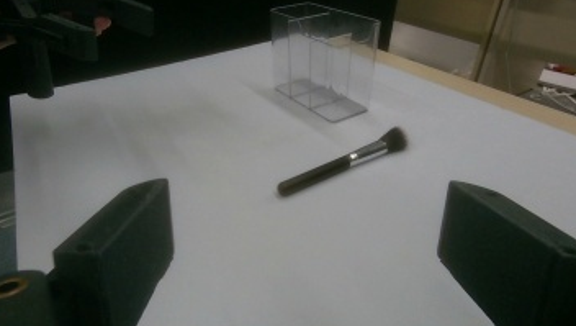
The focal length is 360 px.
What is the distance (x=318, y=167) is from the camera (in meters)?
0.32

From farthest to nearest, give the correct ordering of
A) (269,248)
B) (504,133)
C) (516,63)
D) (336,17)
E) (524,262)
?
(516,63), (336,17), (504,133), (269,248), (524,262)

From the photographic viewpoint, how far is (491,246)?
88 millimetres

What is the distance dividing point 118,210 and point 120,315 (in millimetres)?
22

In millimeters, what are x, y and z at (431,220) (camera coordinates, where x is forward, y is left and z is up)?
(282, -112, -45)

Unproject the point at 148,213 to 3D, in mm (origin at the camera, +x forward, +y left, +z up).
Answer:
(81, 32, -12)

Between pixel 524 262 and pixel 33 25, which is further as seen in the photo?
pixel 33 25

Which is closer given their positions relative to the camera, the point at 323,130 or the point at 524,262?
the point at 524,262

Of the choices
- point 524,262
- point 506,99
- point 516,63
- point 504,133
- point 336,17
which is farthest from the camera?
point 516,63

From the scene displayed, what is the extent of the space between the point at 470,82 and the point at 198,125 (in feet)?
1.36

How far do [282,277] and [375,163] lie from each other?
159 millimetres

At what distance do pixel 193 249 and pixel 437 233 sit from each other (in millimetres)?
183

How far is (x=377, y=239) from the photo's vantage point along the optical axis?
266 mm

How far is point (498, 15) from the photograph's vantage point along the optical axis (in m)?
1.45

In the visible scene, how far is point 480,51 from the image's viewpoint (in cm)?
155.2

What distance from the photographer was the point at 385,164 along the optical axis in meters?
0.34

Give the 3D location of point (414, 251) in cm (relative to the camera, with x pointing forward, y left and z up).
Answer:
(25.6, -9.1, -6.4)

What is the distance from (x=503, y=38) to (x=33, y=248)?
1890mm

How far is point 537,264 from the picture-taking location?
7.5 cm

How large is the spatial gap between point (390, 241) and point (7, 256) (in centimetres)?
35.5

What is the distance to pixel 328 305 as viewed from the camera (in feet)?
0.73

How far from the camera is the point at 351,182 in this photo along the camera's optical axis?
0.32 metres

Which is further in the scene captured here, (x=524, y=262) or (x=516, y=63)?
(x=516, y=63)
